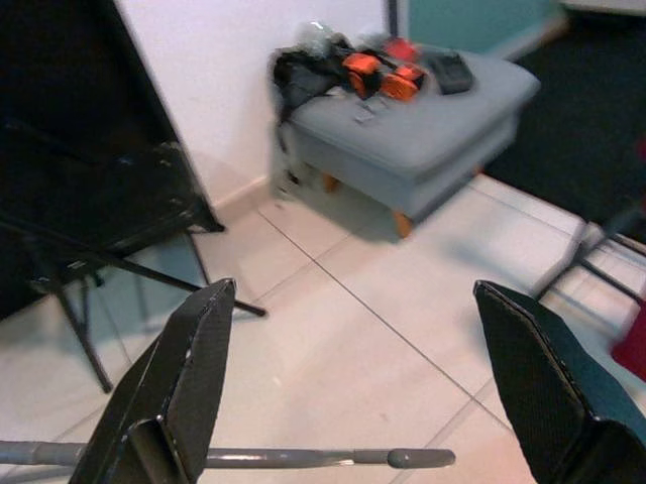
By my estimate, the spot at pixel 155,83 is 1024 millimeters from the camera.
The spot at pixel 474,91 sits 1016 millimeters from the camera.
Taking depth into account, the spot at pixel 408,106 and the spot at pixel 408,386 are 660 millimeters apart.
